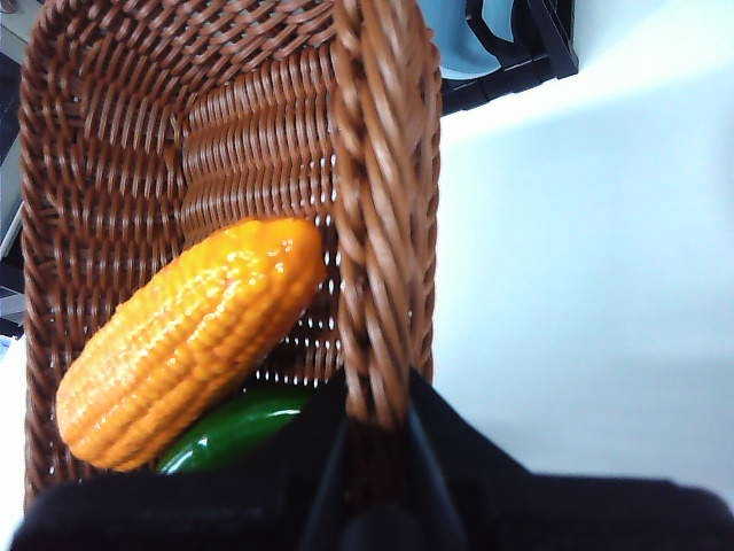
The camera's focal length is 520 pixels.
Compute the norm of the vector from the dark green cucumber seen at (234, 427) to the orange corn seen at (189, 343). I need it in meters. Roughly 0.030 meters.
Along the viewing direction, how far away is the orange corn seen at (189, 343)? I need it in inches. Roughly 6.1 inches.
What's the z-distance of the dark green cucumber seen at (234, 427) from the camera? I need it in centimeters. Roughly 16.2 centimeters.
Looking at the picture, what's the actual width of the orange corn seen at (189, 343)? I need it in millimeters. Roughly 44 millimeters.
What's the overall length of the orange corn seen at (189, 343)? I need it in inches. Roughly 4.4 inches.
